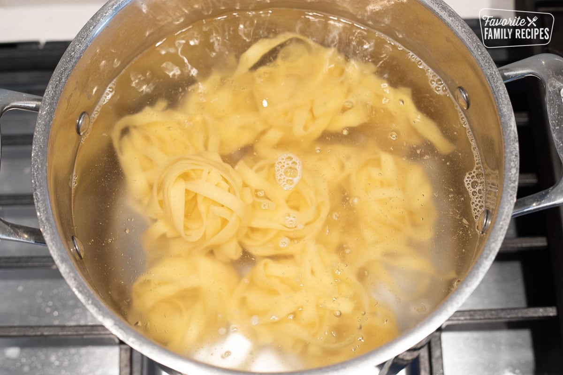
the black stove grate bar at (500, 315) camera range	513 mm
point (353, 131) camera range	545 mm
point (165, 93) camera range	556 mm
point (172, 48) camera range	573 mm
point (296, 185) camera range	525 mm
